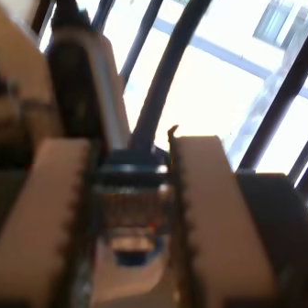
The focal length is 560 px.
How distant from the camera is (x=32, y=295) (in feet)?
0.233

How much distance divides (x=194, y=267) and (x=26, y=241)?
25 millimetres

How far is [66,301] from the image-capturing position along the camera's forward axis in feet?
0.252

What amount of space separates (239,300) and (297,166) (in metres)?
2.623

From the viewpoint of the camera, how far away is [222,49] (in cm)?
298.0

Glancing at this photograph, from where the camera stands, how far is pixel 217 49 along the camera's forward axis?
2977 millimetres

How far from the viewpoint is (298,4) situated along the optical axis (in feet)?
9.467

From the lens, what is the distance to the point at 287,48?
2.885 m

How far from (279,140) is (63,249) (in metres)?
2.729

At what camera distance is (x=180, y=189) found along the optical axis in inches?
3.81

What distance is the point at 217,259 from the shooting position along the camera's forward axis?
7.8cm

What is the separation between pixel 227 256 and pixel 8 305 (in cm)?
3.0

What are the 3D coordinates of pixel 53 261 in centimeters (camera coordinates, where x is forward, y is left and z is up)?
(7.7, 1.4, -1.5)

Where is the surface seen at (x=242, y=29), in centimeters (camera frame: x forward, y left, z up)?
(295.4, -46.5, 65.3)
